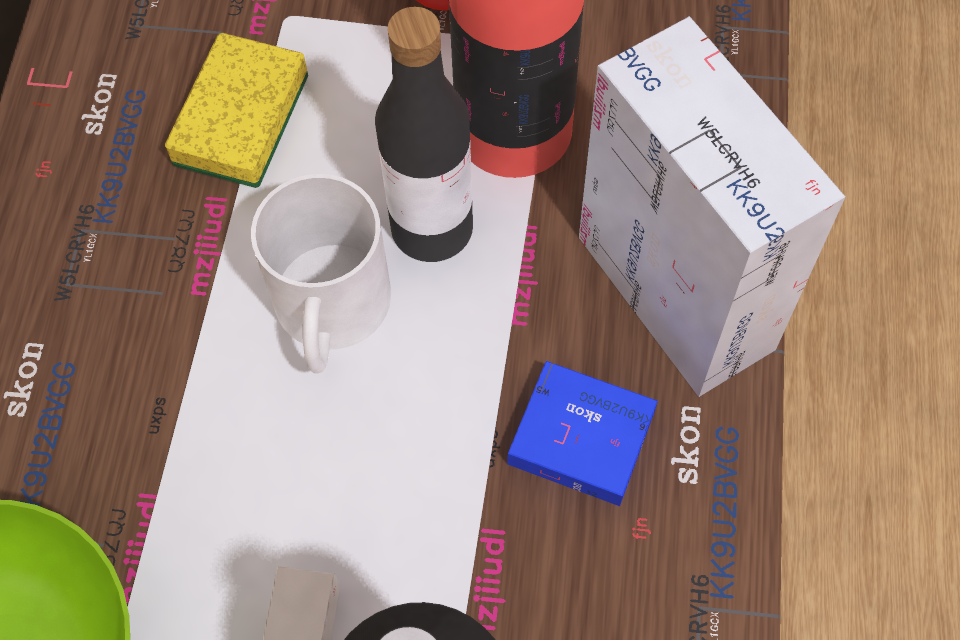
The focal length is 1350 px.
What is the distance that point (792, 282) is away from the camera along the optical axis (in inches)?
32.50

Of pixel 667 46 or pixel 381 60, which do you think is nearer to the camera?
pixel 667 46

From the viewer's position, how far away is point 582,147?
3.315 ft

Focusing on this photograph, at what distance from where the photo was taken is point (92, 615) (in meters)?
0.845

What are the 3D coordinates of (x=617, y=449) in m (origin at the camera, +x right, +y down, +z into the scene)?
(0.090, 0.085, 0.884)

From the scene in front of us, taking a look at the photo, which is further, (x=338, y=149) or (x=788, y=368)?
(x=788, y=368)

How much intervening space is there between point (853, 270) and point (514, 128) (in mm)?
890

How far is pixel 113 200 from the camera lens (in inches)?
39.21

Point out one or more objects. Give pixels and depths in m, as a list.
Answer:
- sponge (237, 110): 0.992 m

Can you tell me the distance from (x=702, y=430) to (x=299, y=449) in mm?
273

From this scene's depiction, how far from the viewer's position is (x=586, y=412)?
0.895m

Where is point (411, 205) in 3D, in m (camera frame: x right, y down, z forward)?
(-0.046, -0.076, 0.898)

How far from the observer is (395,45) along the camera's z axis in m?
0.769

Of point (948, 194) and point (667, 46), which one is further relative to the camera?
point (948, 194)

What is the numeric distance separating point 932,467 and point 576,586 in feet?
2.830

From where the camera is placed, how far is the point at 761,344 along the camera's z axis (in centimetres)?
90.3

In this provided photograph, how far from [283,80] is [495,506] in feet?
1.172

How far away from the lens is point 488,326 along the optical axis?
94.6 centimetres
